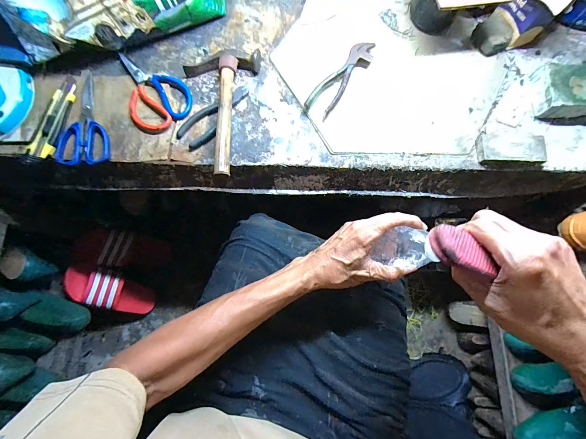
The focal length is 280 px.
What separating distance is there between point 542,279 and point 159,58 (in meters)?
0.649

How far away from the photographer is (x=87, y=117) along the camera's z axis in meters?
0.473

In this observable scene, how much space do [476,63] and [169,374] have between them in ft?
2.379

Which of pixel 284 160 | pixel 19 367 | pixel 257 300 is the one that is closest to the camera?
pixel 257 300

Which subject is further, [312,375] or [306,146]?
[306,146]

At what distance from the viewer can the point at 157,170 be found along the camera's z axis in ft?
1.608

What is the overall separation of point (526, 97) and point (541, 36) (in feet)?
0.468

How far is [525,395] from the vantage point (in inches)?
27.26

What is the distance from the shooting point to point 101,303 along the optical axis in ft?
2.582

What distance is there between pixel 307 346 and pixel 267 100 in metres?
0.434

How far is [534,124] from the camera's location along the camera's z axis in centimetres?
50.4

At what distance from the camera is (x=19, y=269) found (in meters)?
0.648

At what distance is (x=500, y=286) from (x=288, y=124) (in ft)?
1.295

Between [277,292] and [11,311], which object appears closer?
[277,292]

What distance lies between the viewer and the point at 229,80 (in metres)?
0.489

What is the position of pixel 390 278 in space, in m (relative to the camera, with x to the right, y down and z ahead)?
(0.126, 0.077, 0.358)

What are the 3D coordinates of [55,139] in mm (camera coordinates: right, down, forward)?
(-398, -133, 461)

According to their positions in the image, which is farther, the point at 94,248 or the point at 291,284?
the point at 94,248

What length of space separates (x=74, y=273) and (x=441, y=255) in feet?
3.009

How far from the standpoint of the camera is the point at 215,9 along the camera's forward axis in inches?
20.66

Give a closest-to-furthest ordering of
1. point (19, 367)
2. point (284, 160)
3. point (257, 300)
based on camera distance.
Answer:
1. point (257, 300)
2. point (284, 160)
3. point (19, 367)

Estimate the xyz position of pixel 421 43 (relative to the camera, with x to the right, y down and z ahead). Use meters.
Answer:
(0.255, -0.350, 0.547)

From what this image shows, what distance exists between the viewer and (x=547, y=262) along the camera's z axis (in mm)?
217
